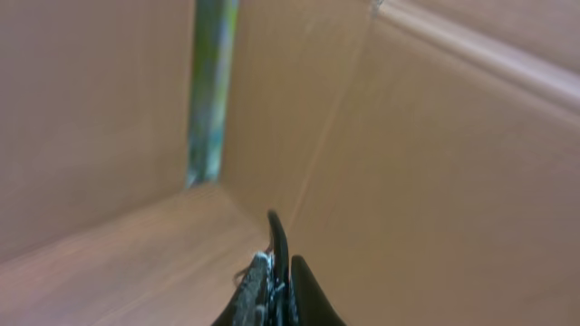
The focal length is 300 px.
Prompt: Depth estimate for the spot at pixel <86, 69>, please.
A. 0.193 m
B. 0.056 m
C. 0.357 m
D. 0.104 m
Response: C

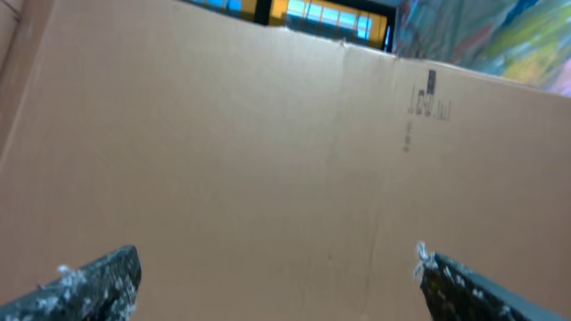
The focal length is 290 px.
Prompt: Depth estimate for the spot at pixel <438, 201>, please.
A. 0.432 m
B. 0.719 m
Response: B

